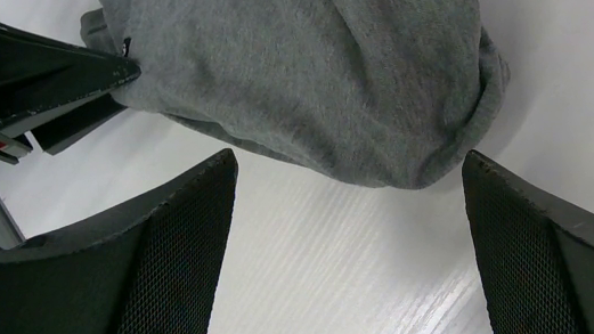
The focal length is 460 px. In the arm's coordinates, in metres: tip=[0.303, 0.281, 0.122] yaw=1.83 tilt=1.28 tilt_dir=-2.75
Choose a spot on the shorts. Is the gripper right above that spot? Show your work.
Shorts: at (320, 32)
Spot straight below the gripper: (437, 230)
Error right in the image ≈ -0.024 m
Error up in the image ≈ 0.076 m
Image right, in the arm's axes = (cos(yaw), sin(yaw)) = (cos(1.83), sin(1.83)) = (-0.256, 0.967)
Image up, in the arm's axes = (-sin(yaw), cos(yaw)) = (-0.967, -0.256)
Move = error right × image right + error up × image up = -0.024 × (-0.256, 0.967) + 0.076 × (-0.967, -0.256) = (-0.067, -0.043) m
New position = tip + move = (0.303, 0.281) + (-0.067, -0.043) = (0.236, 0.238) m
Distance to move = √((-0.067)² + (-0.043)²) = 0.080 m
Lined up (within 0.02 m)? 0.080 ≥ 0.02, so no
